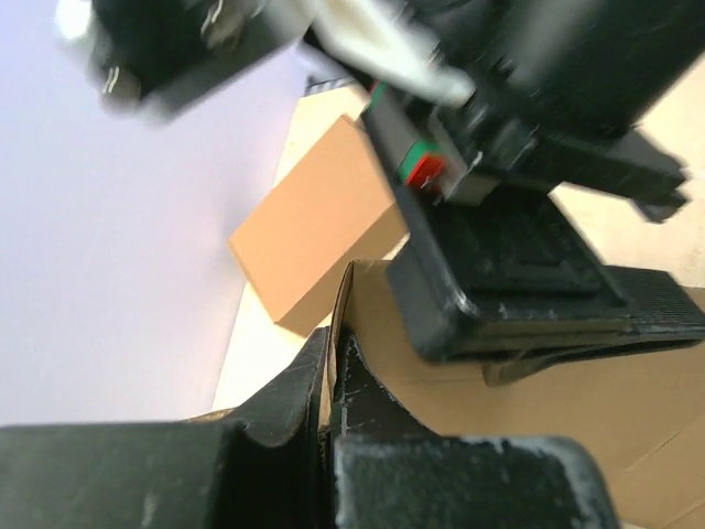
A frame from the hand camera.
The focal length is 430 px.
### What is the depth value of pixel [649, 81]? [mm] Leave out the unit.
93

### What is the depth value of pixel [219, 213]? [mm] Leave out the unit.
651

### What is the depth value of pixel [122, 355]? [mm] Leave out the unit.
533

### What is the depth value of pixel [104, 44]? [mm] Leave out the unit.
76

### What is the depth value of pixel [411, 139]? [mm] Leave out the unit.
87

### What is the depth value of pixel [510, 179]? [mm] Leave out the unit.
89

